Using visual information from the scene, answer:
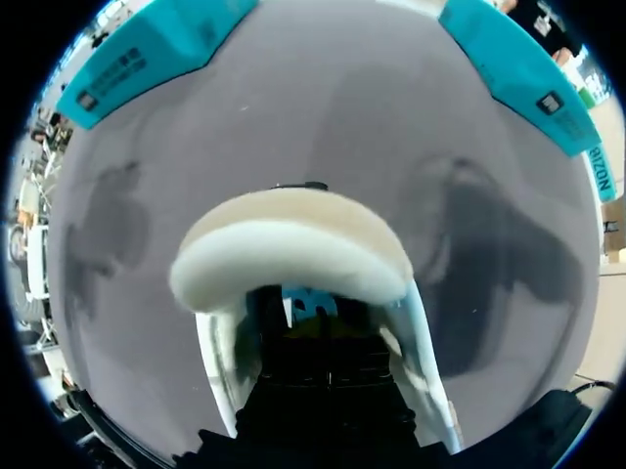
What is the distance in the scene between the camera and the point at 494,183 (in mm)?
156

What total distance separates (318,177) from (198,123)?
137 mm

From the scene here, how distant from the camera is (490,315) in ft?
0.468

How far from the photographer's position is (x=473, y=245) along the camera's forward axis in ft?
0.486

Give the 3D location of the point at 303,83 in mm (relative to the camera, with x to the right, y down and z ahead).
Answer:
(-22, -152, 156)

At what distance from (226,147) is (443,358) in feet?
0.858

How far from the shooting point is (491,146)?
0.161 metres

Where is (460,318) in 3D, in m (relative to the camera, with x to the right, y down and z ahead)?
(0.115, 0.067, 0.142)

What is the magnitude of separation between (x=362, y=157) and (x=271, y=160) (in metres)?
0.071

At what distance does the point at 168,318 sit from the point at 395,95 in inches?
11.72

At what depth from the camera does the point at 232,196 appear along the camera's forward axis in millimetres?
143

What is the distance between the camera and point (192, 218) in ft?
0.459

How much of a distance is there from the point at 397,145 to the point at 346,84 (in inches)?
3.24

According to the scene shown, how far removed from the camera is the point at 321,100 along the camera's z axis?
0.154 m

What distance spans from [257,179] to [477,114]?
0.261 m

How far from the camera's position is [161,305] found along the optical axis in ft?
0.433

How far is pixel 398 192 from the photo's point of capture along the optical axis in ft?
0.488

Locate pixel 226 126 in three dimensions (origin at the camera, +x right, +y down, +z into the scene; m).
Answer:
(-0.090, -0.102, 0.149)
